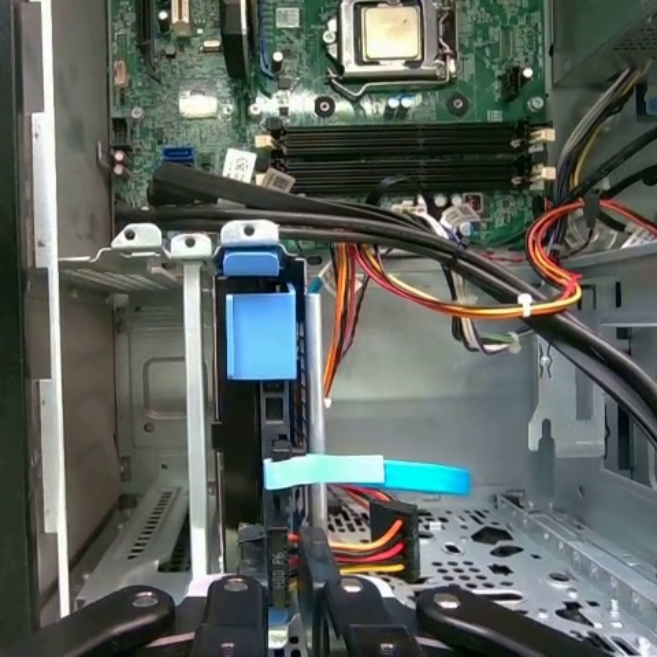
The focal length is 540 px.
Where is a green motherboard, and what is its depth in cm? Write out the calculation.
Position in the image: (174, 95)
Endpoints: (112, 102), (544, 102)
Apparent span = 544 - 112 = 432 px
Actual span ~ 24.2 cm
Depth = focal length * actual span / apparent span = 540 * 24.2 / 432 = 30.2 cm
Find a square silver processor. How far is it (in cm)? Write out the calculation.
Position in the image: (390, 26)
Endpoints: (361, 33), (420, 31)
Apparent span = sqrt((420 - 361)**2 + (33 - 31)**2) = 59 px
Actual span ~ 3.3 cm
Depth = focal length * actual span / apparent span = 540 * 3.3 / 59 = 30.2 cm
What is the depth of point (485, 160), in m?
0.297
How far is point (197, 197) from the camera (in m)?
0.245
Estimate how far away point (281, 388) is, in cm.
17.0
